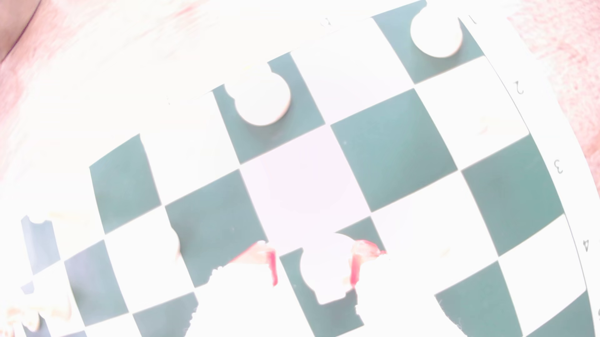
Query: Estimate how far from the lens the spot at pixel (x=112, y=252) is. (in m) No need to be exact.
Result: Estimated at 0.15 m.
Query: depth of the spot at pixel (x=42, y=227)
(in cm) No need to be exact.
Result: 16 cm or so.
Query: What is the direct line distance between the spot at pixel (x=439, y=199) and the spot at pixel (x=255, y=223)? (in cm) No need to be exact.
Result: Approximately 7 cm.
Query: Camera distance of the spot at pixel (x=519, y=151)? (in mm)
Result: Close to 133 mm.
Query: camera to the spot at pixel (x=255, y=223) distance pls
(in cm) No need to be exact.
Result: Somewhere near 14 cm.
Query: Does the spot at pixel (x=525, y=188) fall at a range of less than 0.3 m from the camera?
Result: yes
